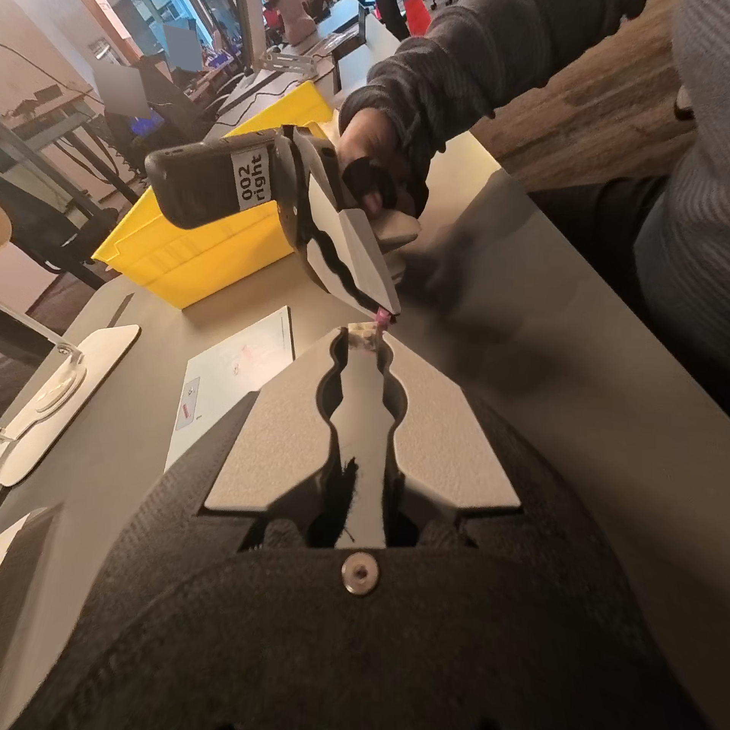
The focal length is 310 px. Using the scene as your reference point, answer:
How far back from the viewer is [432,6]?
3528mm

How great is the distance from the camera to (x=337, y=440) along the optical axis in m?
0.080

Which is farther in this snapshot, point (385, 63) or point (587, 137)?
point (587, 137)

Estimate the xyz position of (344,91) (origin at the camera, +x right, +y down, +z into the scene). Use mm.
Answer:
(-47, -626, 700)

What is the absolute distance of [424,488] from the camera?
6.8 cm

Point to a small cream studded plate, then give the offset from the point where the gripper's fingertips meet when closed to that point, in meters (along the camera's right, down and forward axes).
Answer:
(361,338), offset (-0.002, 0.003, -0.005)

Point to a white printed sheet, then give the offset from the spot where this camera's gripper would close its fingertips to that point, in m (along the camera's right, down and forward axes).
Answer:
[237, 367], offset (-0.119, 0.017, 0.132)

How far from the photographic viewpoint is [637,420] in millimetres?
138

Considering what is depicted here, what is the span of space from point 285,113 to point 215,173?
1.003 ft

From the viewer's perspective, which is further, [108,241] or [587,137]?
[587,137]

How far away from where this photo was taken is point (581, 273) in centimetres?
19.1

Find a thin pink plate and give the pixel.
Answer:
(382, 316)

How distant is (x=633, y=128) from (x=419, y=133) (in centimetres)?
161.6

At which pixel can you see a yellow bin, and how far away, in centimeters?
[221,245], 34.5 centimeters

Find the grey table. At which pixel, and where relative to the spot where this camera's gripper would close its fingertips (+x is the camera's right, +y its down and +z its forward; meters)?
(494, 395), offset (0.072, 0.032, 0.018)

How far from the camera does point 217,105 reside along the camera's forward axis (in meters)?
1.628

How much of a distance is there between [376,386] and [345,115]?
20.5cm

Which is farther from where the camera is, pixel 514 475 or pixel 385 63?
pixel 385 63

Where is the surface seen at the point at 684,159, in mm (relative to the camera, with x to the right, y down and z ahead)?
(223, -143, 214)

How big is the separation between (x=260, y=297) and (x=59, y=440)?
0.921 feet

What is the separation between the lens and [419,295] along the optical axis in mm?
240

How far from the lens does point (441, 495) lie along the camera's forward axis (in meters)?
0.066
